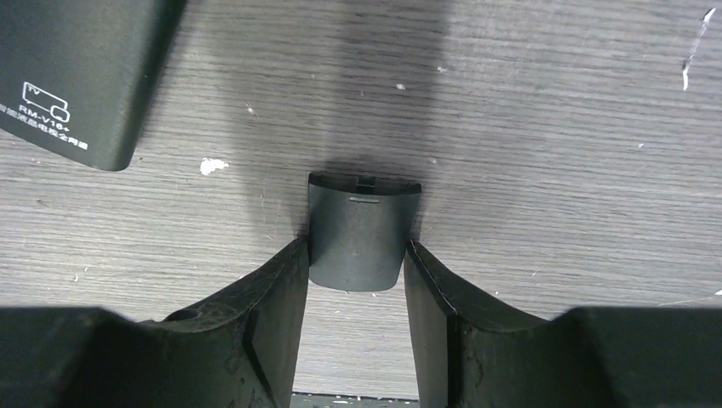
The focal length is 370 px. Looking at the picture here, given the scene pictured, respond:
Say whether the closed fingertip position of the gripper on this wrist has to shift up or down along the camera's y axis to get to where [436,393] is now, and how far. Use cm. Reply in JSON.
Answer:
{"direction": "down", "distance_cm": 2.7}

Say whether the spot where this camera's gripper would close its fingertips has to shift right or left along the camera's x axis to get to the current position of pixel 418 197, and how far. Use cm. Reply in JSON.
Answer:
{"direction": "right", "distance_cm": 2.2}

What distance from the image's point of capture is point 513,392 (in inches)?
2.00

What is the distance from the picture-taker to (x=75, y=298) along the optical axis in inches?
7.12

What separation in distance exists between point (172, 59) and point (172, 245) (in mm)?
82

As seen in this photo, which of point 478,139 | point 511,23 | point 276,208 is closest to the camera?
point 511,23

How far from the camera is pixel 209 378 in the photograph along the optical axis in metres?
0.06

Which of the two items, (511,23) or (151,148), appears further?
(151,148)

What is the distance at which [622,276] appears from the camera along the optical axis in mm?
160

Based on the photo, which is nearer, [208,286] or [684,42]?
[684,42]

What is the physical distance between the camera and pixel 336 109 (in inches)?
4.28

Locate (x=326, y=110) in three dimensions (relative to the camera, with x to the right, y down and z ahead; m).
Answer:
(-0.011, -0.028, 0.109)

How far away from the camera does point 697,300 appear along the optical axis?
0.559ft

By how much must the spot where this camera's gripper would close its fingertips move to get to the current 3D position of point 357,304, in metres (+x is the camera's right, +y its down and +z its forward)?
(0.000, 0.031, 0.029)

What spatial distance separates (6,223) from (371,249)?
5.72 inches

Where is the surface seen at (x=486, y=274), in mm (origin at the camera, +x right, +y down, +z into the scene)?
(54, 30, 160)

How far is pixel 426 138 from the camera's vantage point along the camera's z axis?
0.12m

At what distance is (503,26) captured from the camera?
0.09m

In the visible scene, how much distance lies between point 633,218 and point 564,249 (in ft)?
0.09

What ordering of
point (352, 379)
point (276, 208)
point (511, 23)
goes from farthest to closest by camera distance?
point (352, 379) > point (276, 208) > point (511, 23)

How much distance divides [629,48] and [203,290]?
7.23 inches

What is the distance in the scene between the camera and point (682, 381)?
3.1cm

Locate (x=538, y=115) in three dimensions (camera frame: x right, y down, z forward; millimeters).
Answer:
(52, -27, 109)

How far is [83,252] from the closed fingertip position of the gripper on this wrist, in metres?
0.12

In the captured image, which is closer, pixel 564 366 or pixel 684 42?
pixel 564 366

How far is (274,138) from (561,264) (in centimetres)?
12.7
